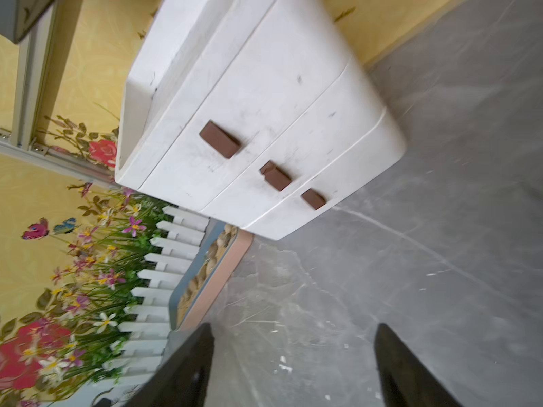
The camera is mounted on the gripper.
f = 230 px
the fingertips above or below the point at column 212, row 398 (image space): Above
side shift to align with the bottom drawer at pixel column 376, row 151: 0.109 m to the right
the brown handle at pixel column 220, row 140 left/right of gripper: Left
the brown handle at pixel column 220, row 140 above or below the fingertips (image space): Above
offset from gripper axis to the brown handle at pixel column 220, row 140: 0.065 m to the left; 0.042 m up
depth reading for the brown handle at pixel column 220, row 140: 0.214 m
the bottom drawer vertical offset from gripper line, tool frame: 0.014 m up
